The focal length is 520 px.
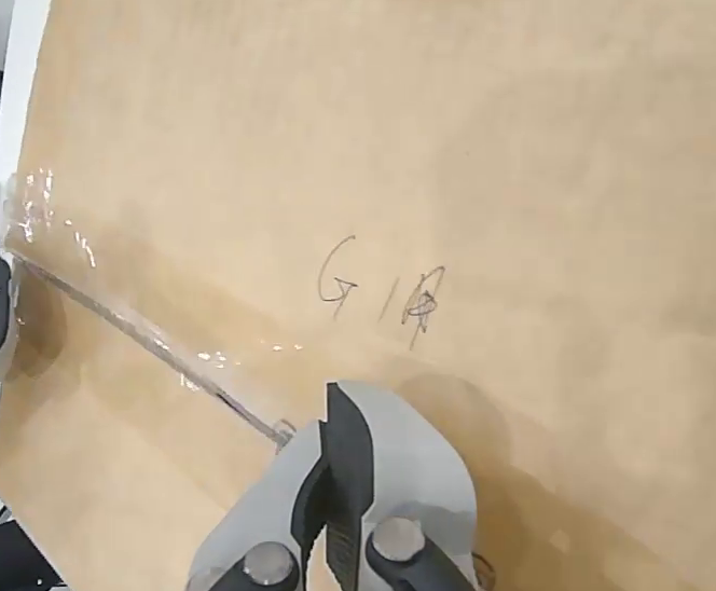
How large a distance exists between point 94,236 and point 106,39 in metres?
0.067

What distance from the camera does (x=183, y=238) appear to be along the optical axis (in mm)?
164

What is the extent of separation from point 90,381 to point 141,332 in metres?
0.035

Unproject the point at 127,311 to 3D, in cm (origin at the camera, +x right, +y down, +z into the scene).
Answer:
(-7.8, 0.7, 17.6)

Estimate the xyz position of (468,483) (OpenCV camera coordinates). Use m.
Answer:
(0.019, 0.034, 0.088)

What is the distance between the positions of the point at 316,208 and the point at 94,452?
12.4cm

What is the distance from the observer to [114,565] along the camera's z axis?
0.171 m

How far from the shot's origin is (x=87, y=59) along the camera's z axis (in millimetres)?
196

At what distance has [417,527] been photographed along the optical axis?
7.8cm

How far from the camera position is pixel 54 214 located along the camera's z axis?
0.203m

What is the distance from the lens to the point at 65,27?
20.5 centimetres

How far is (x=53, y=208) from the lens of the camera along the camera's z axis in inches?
7.99

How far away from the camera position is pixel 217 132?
0.524 feet

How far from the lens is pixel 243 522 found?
0.088 metres

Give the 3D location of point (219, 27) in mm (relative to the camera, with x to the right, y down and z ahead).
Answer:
(-40, -74, 161)
